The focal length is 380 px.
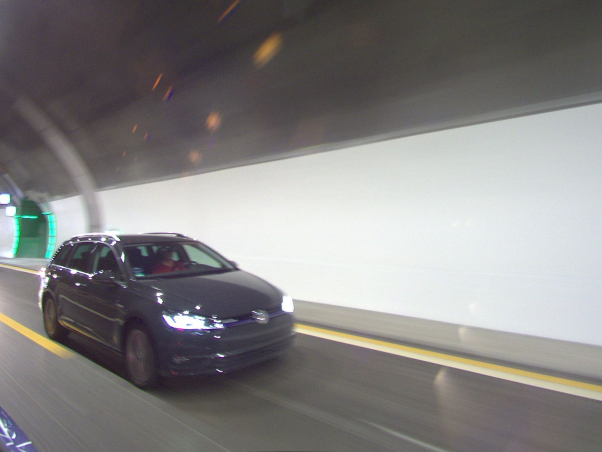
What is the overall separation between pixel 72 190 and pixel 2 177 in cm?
775

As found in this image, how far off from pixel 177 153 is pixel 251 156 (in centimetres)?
289

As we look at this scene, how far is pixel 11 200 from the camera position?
2130 centimetres

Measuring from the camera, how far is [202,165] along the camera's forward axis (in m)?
9.96

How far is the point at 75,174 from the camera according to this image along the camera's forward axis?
1485 cm

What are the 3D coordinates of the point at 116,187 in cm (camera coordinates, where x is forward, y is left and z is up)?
(1330, 664, 136)

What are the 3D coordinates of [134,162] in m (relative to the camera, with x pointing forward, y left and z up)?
(11.84, 5.31, 1.98)

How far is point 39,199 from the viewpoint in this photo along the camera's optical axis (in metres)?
18.7

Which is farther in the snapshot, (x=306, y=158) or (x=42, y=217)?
(x=42, y=217)

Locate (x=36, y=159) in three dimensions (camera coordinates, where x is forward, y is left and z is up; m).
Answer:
(16.10, 11.58, 2.80)

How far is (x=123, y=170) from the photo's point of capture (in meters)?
12.5

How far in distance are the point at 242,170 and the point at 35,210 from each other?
62.0ft

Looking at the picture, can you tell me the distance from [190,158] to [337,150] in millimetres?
4731

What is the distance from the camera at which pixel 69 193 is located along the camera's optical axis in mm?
16100

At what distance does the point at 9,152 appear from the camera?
17142 mm

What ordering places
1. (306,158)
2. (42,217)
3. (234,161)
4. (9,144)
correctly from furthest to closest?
(42,217), (9,144), (234,161), (306,158)

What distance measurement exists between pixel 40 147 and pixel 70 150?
2.25 metres

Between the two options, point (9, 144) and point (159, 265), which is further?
point (9, 144)

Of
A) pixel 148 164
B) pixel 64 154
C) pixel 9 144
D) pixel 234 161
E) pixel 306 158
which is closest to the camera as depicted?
pixel 306 158

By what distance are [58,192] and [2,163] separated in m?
4.80

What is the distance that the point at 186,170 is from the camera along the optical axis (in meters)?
10.5

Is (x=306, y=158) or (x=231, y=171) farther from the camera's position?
(x=231, y=171)

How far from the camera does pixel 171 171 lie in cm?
1089
